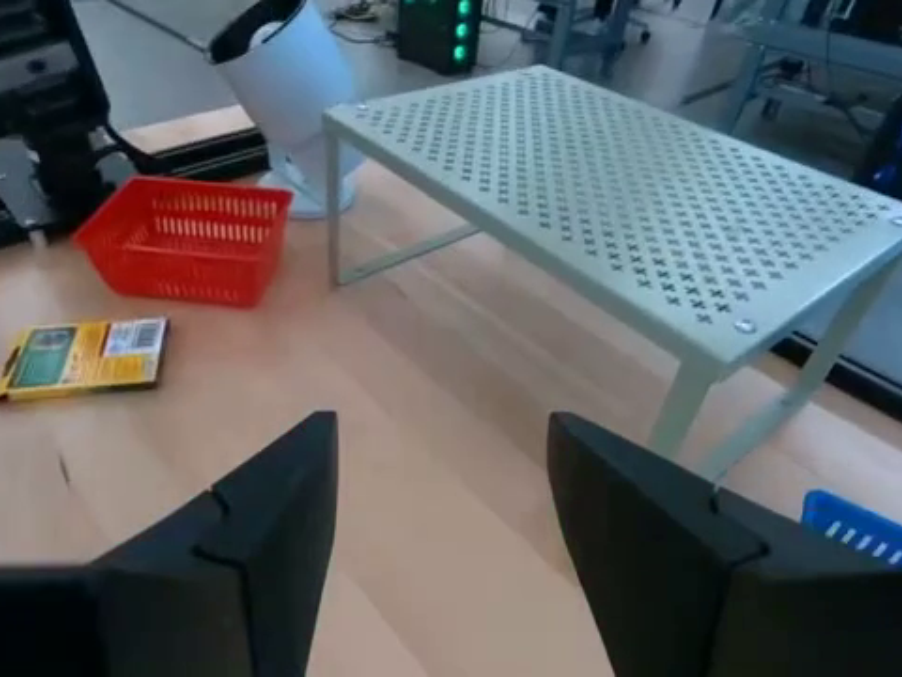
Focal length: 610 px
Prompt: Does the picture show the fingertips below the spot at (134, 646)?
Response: No.

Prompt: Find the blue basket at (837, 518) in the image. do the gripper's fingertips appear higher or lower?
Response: Higher.

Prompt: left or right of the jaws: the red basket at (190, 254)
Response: Left.

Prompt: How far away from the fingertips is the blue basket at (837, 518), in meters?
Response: About 0.312m.

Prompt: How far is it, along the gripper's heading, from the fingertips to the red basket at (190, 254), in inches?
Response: About 14.3in.

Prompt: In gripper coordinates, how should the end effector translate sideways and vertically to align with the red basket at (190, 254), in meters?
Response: 0.167m to the left, then 0.050m down.

